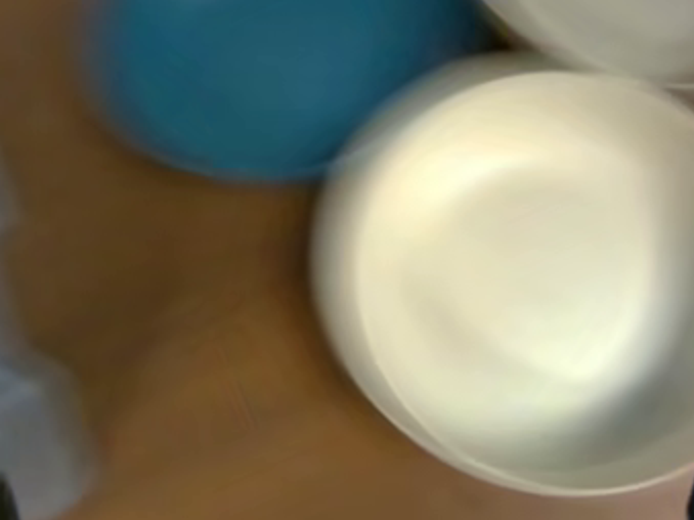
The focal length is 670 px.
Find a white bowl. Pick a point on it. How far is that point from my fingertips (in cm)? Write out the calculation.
Where the fingertips would meet: at (336, 515), depth ≈ 9.5 cm
White bowl: at (564, 277), depth ≈ 34.8 cm
Forward = object depth − fingertip depth = 34.8 − 9.5 = 25.3 cm
Right of the fingertips ≈ 11.9 cm
Down from the fingertips ≈ -3.2 cm
Distance = √(forward² + right² + down²) = √(25.3² + 11.9² + (-3.2)²) = 28.1 cm
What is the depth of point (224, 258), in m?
0.376
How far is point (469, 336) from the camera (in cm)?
34.5
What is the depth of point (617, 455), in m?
0.320
